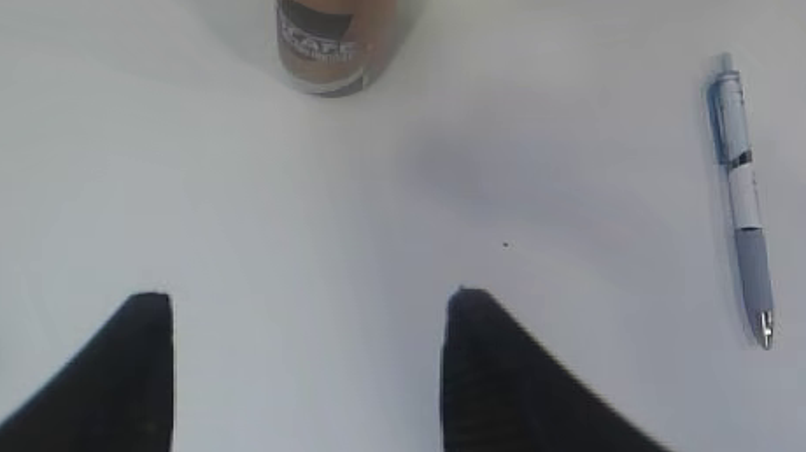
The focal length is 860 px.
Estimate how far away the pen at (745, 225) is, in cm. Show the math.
Actual size ≈ 14.1 cm
Opposite edges: (722, 66), (764, 347)
Apparent size = √((764 - 722)² + (347 - 66)²) = 284 px
Depth = focal length × actual size / apparent size = 860 × 14.1 / 284 = 42.7 cm
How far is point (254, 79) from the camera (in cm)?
45.6
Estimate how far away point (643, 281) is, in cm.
41.3
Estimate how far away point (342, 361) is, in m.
0.401
